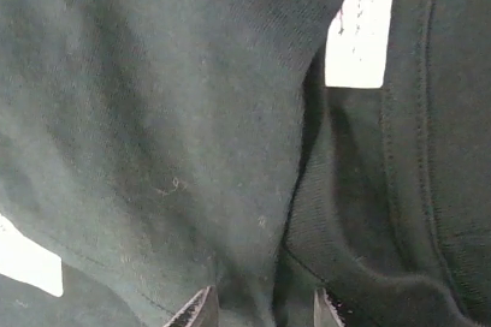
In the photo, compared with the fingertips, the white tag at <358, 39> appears higher.
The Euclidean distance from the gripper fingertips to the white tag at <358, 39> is 8.0 cm.
